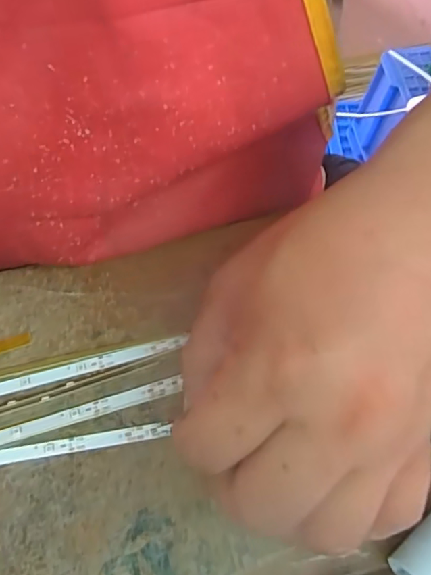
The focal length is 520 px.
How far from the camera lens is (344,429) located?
6.08 inches

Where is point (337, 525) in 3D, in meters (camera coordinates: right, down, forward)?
(0.038, 0.075, 0.169)

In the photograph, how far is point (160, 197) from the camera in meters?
0.237

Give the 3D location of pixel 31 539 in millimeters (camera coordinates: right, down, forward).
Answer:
(-74, 101, 204)

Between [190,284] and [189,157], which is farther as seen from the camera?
[190,284]

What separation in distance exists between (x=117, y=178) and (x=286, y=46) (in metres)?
0.084

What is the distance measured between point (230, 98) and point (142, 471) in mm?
158

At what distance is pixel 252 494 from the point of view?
0.166m

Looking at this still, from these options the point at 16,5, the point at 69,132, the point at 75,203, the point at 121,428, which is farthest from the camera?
the point at 121,428

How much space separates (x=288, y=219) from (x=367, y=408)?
68 mm

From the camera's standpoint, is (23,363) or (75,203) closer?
(75,203)

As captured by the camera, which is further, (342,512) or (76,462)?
(76,462)

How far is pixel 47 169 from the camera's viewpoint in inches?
7.50

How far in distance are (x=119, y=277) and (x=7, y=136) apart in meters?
0.091

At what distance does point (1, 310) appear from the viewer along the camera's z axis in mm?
242

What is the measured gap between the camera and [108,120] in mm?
184

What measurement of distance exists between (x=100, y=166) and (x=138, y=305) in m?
0.076

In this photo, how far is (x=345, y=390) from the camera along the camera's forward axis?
0.500 ft

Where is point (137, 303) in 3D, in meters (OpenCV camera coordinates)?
(-0.038, 0.007, 0.248)

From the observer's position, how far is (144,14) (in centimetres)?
16.9

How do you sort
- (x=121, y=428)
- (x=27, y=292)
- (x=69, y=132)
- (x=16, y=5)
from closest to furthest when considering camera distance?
(x=16, y=5) → (x=69, y=132) → (x=121, y=428) → (x=27, y=292)

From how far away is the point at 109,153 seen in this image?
0.195 meters

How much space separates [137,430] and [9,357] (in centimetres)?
6.9
